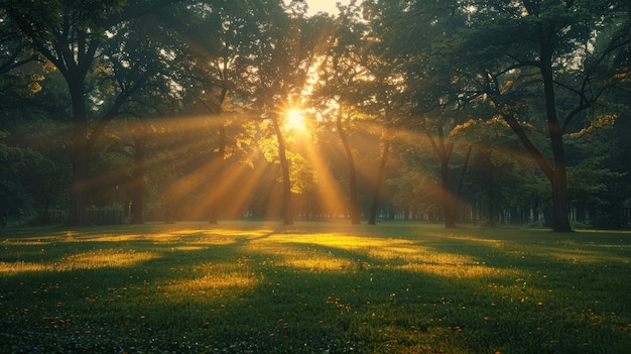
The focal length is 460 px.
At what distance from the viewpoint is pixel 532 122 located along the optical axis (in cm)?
5856

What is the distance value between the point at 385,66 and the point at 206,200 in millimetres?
51792

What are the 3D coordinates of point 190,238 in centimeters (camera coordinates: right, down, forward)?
(-723, 354, 2638)

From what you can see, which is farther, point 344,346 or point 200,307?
point 200,307

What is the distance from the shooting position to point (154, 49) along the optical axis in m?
38.0

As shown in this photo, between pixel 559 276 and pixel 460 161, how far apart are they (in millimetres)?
56090

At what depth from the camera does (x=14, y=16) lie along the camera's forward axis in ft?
43.0

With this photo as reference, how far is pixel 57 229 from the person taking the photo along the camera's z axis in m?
35.8

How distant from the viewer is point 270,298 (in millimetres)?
8789

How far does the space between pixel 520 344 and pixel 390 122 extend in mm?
29722

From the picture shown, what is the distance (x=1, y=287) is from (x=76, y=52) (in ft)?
122

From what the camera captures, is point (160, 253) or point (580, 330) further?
point (160, 253)

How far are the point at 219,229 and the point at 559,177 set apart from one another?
27175 millimetres

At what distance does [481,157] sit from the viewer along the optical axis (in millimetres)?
50656

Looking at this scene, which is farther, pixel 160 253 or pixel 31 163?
pixel 31 163

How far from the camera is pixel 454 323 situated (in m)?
7.08

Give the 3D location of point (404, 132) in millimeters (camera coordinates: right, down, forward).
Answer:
(7408, -3683, 38000)

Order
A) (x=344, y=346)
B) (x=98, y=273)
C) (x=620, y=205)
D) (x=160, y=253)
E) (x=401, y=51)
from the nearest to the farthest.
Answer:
(x=344, y=346)
(x=98, y=273)
(x=160, y=253)
(x=401, y=51)
(x=620, y=205)

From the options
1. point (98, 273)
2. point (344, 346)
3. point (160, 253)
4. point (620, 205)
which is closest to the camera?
point (344, 346)

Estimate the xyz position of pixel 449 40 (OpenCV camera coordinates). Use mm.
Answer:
(8364, -8522, 28656)

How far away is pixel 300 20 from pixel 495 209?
135 feet

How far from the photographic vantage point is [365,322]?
7.07 meters

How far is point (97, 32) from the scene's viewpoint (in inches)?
624
